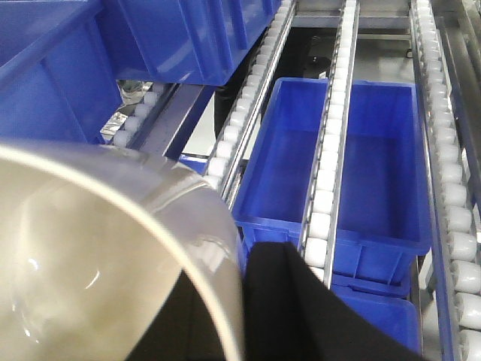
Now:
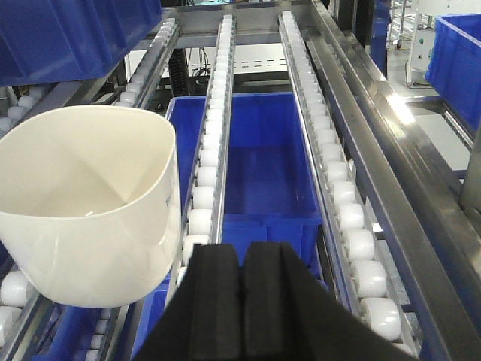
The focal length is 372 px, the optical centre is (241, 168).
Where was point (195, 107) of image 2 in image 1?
[296, 89]
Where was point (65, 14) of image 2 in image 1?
[196, 24]
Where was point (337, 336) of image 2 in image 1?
on the gripper
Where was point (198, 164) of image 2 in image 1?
[311, 205]
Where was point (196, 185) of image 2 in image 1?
[308, 232]
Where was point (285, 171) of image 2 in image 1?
[386, 170]
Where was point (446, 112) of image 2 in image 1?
out of view
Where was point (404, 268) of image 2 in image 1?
out of view
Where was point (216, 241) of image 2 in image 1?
hidden
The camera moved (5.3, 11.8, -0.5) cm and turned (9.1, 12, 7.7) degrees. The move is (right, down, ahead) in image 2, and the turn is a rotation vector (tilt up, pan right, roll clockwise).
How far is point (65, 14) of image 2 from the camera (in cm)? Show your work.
Same point in image 1: (196, 24)
Lens distortion: small
With the camera's turn undone = (196, 24) rotated by (-9.1, -12, -7.7) degrees = (102, 95)
Disparity in y = 95 − 14 = 81 px
Pixels from centre = 95 − 168 = -73 px
Depth = (focal length × move down − pixels from centre × move ahead) ÷ disparity = (372 × 11.8 − (-73) × (-0.5)) ÷ 81 = (4389.6 − 36.5) ÷ 81 = 4353.1 ÷ 81 = 53.7 cm
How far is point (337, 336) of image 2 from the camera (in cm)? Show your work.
Same point in image 1: it moves with the camera, so can't triangulate
Depth by eye ≈ 7.1 cm
